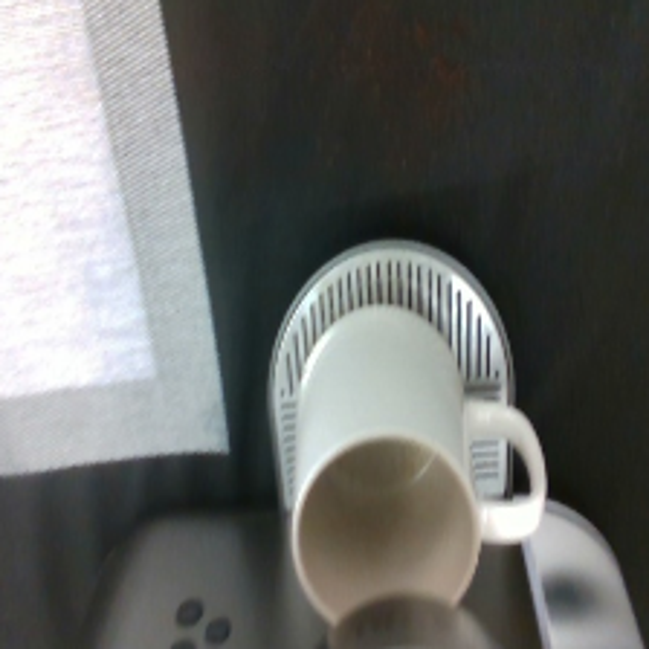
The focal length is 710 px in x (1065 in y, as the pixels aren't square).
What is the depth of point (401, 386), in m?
0.363
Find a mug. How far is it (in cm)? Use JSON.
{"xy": [386, 502], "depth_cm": 43.9}
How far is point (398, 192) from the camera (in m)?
0.415
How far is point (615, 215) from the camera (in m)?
0.414
